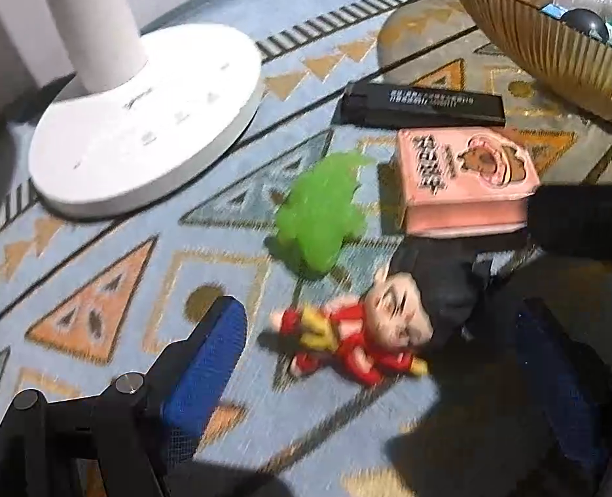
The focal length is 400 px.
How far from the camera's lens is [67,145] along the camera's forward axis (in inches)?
7.68

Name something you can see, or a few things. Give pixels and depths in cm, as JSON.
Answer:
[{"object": "patterned tablecloth", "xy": [72, 281], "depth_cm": 16.8}, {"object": "white lamp", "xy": [144, 124], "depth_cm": 19.2}]

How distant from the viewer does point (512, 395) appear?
0.117m

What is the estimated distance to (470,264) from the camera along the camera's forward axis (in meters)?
0.118

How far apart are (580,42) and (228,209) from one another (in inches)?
6.34

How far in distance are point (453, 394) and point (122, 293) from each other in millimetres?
135

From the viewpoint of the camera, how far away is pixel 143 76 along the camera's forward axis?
0.712 feet

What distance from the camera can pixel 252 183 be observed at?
182 mm

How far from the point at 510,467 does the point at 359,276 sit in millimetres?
89

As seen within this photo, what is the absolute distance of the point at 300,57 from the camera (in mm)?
230

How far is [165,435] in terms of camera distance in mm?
70

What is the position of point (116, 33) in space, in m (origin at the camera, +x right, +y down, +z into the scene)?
(-0.118, -0.119, 0.195)

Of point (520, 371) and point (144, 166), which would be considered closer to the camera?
point (520, 371)

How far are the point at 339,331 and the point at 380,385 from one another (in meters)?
0.025

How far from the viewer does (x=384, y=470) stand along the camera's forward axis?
0.369ft

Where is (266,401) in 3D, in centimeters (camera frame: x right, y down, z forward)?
(-1.5, 5.2, 13.1)

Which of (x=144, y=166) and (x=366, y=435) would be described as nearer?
(x=366, y=435)

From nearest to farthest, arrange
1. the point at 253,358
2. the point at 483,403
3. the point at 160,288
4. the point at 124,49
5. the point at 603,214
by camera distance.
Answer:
1. the point at 603,214
2. the point at 483,403
3. the point at 253,358
4. the point at 160,288
5. the point at 124,49
